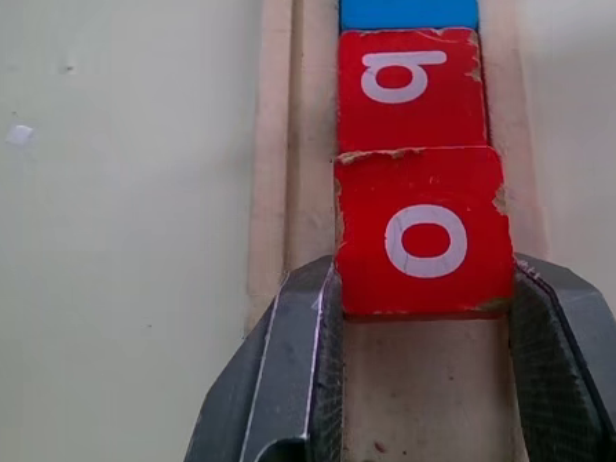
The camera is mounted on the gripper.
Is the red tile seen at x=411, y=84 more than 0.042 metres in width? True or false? false
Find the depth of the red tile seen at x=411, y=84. about 0.112 metres
